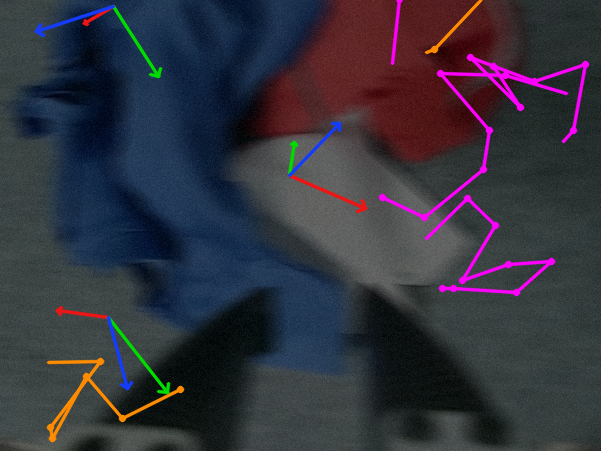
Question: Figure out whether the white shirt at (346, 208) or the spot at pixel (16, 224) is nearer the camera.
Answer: the white shirt at (346, 208)

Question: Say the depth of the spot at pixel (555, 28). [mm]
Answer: 221 mm

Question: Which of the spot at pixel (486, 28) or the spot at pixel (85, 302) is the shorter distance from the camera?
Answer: the spot at pixel (486, 28)

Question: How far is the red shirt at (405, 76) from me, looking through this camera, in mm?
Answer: 214 mm

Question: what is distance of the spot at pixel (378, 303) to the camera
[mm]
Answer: 120 mm

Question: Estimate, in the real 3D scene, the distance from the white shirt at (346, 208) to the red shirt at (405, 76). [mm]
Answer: 73 mm

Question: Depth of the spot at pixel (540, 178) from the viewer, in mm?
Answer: 231 mm

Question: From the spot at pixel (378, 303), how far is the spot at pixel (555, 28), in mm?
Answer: 196 mm

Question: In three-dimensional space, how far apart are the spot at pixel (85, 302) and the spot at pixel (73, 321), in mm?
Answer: 21 mm

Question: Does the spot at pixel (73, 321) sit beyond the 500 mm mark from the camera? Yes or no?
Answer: no

